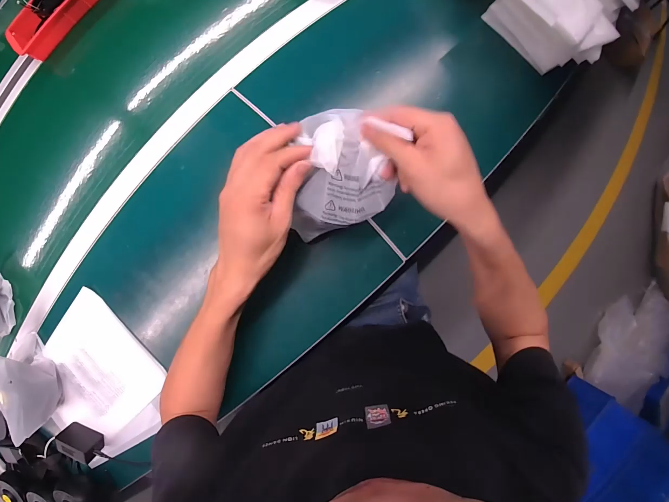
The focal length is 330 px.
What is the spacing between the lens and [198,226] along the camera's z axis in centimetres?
44.1

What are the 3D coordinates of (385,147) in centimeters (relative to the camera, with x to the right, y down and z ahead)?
(4.8, -9.2, 28.4)

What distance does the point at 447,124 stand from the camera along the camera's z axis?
0.826 ft

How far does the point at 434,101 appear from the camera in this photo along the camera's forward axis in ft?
1.80

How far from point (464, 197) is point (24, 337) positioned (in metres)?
0.75

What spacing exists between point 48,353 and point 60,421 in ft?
0.49

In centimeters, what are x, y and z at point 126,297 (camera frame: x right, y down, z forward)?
(-31.6, 6.9, 43.1)

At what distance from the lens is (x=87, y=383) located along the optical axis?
16.86 inches

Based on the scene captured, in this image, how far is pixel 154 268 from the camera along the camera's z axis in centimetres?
43.6

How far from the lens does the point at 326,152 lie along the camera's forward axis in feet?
0.96

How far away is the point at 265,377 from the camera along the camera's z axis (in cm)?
43.6

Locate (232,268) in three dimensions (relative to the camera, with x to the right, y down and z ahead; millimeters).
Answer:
(-96, 16, 304)

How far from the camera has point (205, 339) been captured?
0.33 metres

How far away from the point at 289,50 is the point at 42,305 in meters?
0.62

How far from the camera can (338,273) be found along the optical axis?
44.9 centimetres
